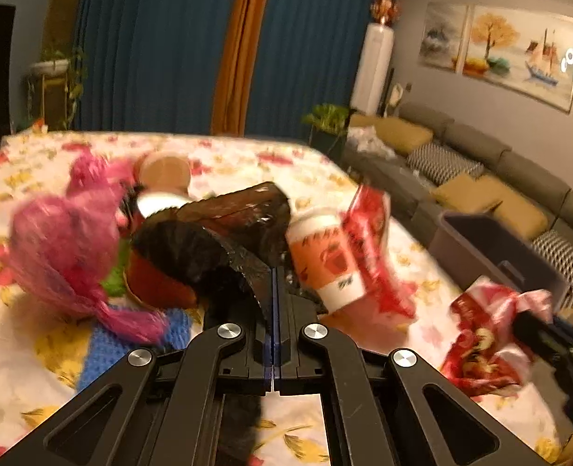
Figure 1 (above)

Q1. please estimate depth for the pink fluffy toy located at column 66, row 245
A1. 14.4 cm.

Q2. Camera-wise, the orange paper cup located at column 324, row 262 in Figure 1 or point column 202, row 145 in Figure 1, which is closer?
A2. Should be the orange paper cup located at column 324, row 262 in Figure 1.

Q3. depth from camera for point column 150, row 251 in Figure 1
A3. Roughly 11.4 cm from the viewpoint.

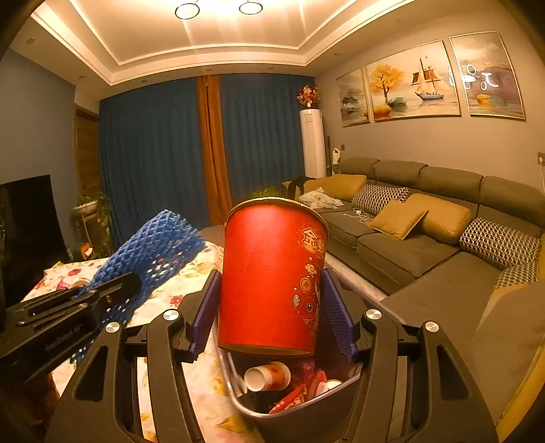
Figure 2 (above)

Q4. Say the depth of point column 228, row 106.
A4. It's 279.4 cm away.

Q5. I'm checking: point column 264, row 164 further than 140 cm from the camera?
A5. Yes.

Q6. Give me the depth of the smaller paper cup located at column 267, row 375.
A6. Somewhere near 32.3 cm.

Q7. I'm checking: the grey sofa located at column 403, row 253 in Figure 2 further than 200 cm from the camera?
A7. No.

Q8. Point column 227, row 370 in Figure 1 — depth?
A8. 7.1 cm from the camera.

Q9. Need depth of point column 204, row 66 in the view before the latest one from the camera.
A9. Around 248.9 cm.

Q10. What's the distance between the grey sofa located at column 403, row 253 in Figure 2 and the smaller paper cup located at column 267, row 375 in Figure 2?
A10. Estimated: 117.0 cm.

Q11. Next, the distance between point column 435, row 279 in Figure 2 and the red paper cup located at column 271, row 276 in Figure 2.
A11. Somewhere around 113.6 cm.

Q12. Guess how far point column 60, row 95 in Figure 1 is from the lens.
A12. 131.5 cm from the camera.

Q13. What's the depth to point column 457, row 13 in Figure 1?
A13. Somewhere near 183.4 cm.

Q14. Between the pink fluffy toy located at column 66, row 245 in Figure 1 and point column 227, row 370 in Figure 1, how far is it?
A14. About 14.7 cm, straight-line.

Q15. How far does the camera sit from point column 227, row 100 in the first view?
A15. Point column 227, row 100 in the first view sits about 278.4 cm away.

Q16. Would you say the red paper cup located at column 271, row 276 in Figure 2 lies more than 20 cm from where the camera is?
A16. No.

